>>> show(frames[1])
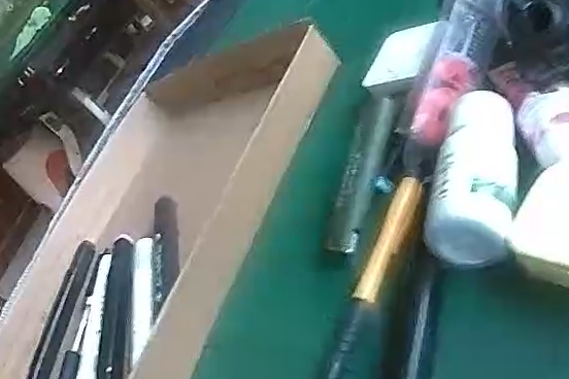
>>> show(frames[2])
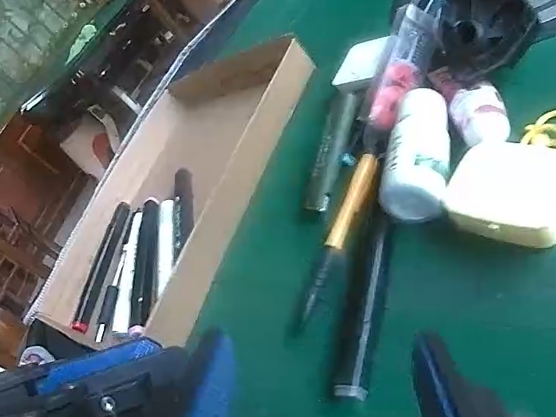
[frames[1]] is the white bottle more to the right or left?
right

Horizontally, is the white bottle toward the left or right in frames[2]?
right

